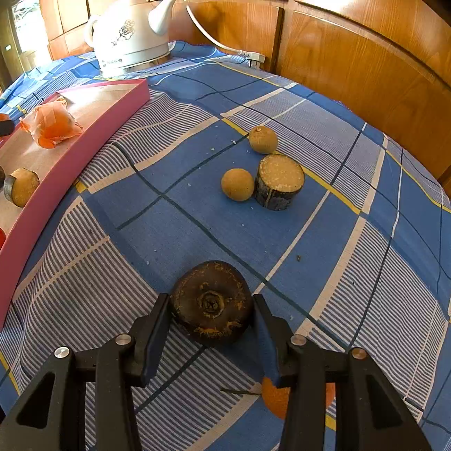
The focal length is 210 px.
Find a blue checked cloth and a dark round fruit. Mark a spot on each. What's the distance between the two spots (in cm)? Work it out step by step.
Blue checked cloth: pixel (371, 260), depth ~ 13.5 cm
Dark round fruit: pixel (211, 301), depth ~ 10.3 cm
Offset in the image plane ~ 13.0 cm
Depth offset = 13.5 - 10.3 = 3.2 cm
Total distance = sqrt(offset in the image plane**2 + depth offset**2) = sqrt(13.0**2 + 3.2**2) = 13.4 cm
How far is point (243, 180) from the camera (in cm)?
14.1
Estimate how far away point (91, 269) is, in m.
0.12
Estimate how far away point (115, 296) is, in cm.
12.0
